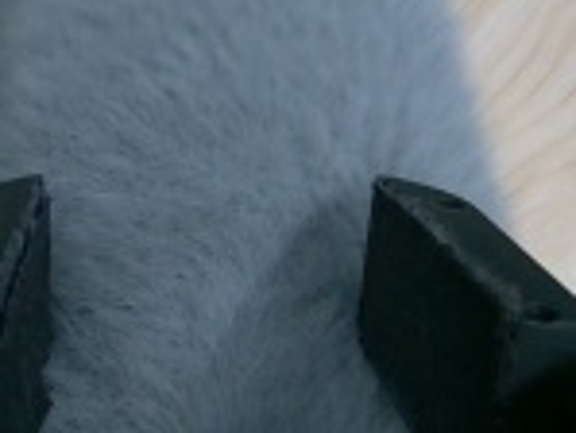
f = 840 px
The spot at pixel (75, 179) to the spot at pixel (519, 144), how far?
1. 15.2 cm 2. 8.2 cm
2.
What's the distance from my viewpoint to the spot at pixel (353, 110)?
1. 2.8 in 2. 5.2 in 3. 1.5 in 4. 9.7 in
2.
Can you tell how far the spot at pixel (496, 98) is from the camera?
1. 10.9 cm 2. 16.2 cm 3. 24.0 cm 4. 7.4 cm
2.
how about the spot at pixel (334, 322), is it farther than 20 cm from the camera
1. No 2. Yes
1.
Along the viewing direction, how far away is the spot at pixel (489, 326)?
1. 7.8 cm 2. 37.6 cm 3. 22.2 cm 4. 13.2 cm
1.
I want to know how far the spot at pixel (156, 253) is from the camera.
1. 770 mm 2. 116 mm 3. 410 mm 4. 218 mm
2.
